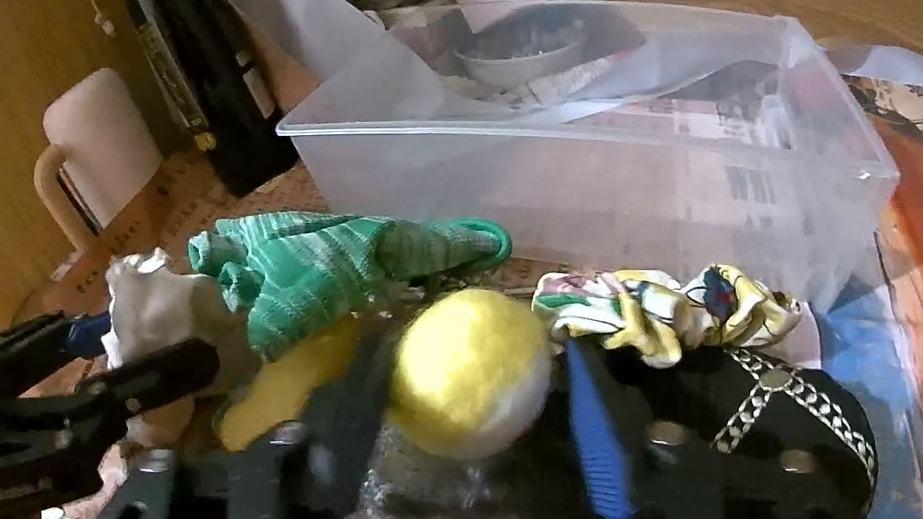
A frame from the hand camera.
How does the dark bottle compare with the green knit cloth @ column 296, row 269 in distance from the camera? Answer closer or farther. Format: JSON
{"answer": "farther"}
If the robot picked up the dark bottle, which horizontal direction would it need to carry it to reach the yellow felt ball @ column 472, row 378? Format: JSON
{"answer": "right"}
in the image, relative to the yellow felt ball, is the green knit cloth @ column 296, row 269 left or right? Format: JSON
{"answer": "left"}
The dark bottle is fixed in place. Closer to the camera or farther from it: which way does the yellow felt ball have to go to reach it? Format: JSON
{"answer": "farther"}
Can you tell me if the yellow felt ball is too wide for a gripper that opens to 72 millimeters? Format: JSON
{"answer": false}
